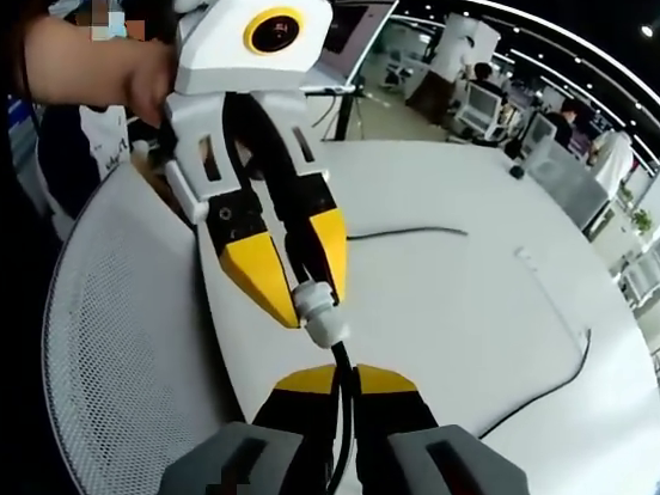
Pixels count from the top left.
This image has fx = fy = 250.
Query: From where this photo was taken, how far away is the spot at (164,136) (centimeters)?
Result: I'd estimate 10.2 cm.
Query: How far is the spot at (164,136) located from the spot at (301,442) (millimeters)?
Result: Roughly 142 mm in a straight line.
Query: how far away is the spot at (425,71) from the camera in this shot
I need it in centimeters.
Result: I'd estimate 284.5 cm.
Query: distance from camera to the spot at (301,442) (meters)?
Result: The depth is 0.050 m.
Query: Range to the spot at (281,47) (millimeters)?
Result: The depth is 96 mm.
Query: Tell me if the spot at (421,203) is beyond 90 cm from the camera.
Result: no
